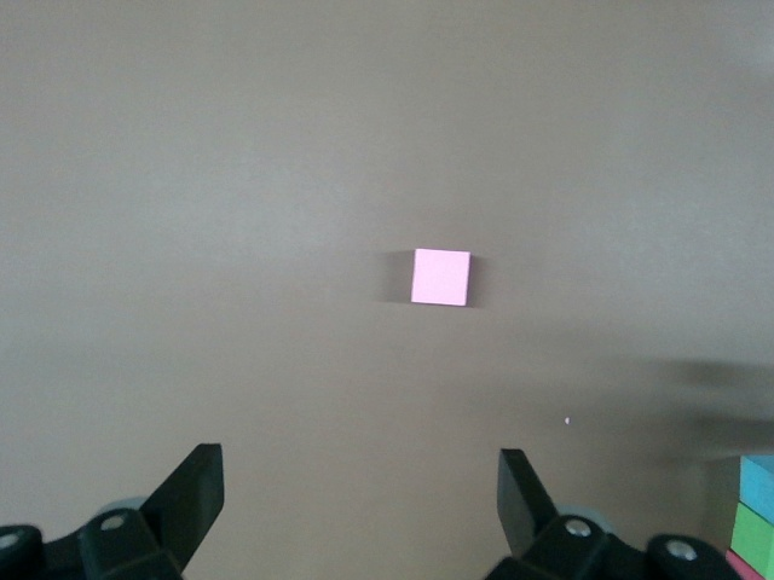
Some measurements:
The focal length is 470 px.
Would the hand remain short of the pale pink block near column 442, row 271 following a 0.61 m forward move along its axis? no
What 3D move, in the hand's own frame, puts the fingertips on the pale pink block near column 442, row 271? right: 0.067 m, up: 0.057 m, forward: 0.367 m
